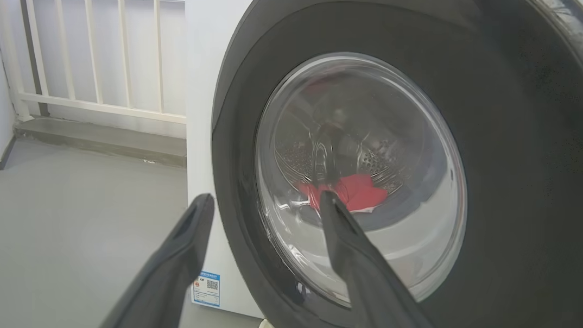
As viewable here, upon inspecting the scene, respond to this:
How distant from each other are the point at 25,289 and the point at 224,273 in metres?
0.561

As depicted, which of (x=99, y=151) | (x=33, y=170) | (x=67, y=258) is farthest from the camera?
(x=99, y=151)

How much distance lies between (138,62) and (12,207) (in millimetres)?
875

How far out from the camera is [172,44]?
130.9cm

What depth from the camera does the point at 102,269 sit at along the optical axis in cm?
72.2

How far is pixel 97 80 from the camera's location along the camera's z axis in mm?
1407

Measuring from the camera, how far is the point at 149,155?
1389 mm

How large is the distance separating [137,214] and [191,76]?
2.555 ft

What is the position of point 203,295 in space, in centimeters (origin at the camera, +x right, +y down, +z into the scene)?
(-21.5, 32.2, 62.0)

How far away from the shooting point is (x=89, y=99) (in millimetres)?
1455

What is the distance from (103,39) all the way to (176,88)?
462mm

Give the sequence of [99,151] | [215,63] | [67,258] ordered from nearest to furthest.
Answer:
[215,63]
[67,258]
[99,151]

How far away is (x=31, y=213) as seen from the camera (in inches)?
35.29

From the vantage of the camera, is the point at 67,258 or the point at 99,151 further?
the point at 99,151

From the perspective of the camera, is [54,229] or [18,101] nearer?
[54,229]

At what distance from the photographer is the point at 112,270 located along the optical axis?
2.375 feet

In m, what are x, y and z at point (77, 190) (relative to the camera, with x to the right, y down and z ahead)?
(-0.932, 0.117, 1.075)

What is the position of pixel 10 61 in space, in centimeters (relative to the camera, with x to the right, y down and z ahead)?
(-160.4, -59.2, 135.5)

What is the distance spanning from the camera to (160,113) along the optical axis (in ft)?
4.719

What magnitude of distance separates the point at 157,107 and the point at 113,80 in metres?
0.279

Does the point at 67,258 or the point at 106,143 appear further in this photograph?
the point at 106,143

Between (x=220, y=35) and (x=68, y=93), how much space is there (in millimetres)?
1606

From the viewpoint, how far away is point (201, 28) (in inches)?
16.32
